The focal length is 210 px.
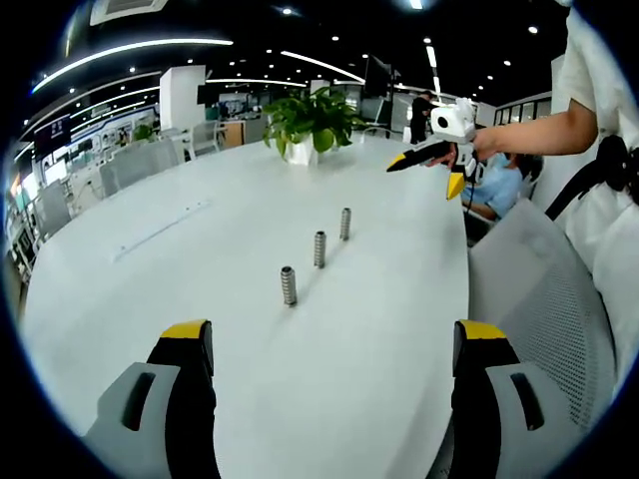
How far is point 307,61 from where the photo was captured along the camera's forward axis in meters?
4.384

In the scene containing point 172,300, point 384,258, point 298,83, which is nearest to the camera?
point 172,300

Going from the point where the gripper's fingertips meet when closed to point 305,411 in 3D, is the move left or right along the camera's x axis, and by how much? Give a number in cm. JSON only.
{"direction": "left", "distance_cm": 2.6}

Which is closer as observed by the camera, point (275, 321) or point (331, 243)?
point (275, 321)

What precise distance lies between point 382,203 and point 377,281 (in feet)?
0.892

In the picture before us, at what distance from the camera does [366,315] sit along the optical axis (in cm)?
23.8

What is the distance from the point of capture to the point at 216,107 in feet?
9.700

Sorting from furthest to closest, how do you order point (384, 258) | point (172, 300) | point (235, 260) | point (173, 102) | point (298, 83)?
point (298, 83) → point (173, 102) → point (384, 258) → point (235, 260) → point (172, 300)

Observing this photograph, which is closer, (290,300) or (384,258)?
(290,300)

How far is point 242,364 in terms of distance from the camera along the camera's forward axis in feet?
0.563

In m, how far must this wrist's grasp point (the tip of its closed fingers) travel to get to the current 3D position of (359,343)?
0.113

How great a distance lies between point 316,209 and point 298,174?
25.6 centimetres

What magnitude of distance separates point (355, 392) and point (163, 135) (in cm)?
440.1

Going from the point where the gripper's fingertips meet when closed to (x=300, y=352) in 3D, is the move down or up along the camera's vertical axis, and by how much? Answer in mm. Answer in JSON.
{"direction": "down", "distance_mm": 65}

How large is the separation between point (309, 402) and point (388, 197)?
1.650 feet

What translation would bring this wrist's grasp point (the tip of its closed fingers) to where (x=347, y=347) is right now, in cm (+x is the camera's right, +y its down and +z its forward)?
(1.6, 6.3, 8.6)

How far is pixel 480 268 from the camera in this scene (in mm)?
302

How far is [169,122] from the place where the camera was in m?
3.542

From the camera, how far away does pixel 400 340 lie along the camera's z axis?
0.681 ft

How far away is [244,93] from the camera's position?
4.974 metres

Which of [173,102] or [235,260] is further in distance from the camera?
[173,102]

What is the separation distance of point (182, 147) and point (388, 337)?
9.824 ft

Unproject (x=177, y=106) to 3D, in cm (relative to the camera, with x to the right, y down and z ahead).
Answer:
(-374.2, -312.5, 346.4)

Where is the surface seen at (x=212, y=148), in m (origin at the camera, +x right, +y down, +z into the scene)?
(-1.738, -1.263, 2.603)

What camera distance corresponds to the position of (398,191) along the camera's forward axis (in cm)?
59.3

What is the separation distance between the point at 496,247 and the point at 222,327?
16.95 inches

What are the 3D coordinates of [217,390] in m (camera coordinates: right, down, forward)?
(-0.109, 0.152, 0.140)
